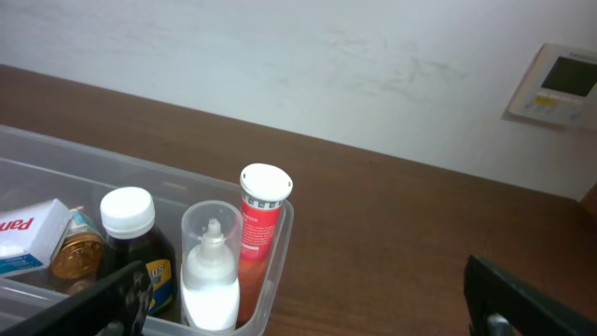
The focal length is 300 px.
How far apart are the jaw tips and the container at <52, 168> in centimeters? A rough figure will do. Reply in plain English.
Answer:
The separation between the fingertips and the container at <52, 168> measures 28 centimetres.
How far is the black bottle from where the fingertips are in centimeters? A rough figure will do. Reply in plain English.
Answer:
The gap between the jaw tips and the black bottle is about 15 centimetres.
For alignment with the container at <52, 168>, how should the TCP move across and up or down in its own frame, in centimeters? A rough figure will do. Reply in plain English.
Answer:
In gripper coordinates, pointing the fingers straight at the container at <52, 168> calls for a shift of 22 centimetres to the left and 4 centimetres down.
